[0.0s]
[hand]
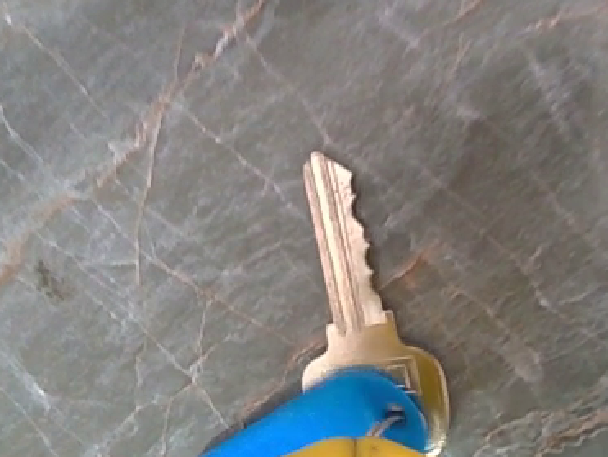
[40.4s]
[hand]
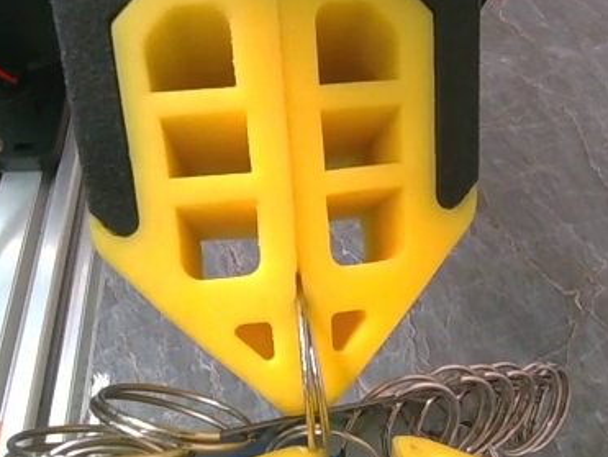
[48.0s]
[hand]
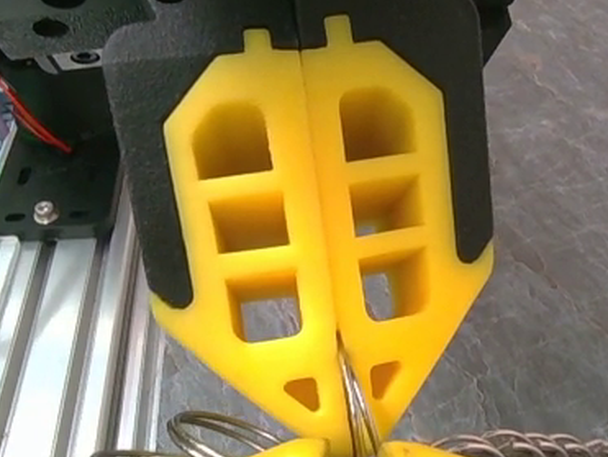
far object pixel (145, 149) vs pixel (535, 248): pixel (535, 248)
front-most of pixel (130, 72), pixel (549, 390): pixel (130, 72)
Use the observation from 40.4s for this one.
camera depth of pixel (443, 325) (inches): 12.4
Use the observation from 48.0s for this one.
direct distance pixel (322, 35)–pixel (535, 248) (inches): 12.3
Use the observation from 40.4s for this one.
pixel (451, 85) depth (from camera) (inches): 3.4
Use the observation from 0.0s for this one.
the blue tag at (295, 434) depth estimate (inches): 4.3
